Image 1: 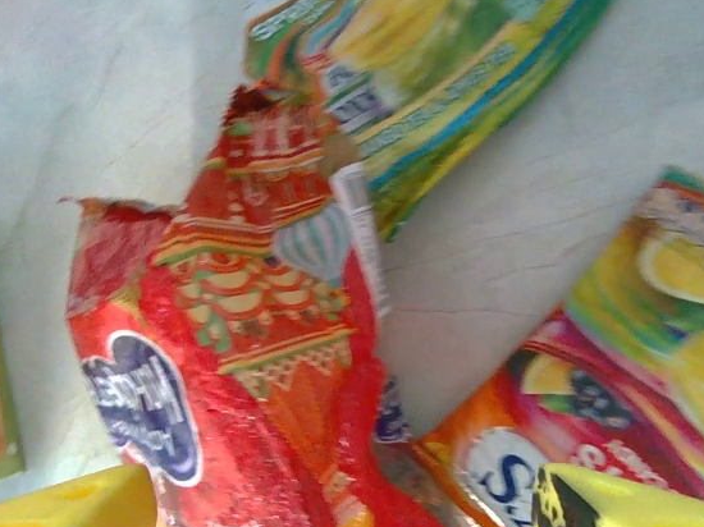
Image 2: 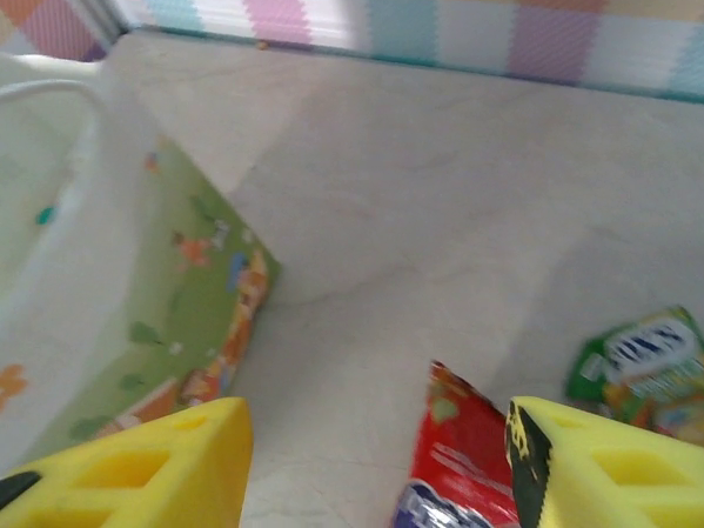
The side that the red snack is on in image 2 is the right.
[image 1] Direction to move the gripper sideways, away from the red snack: right.
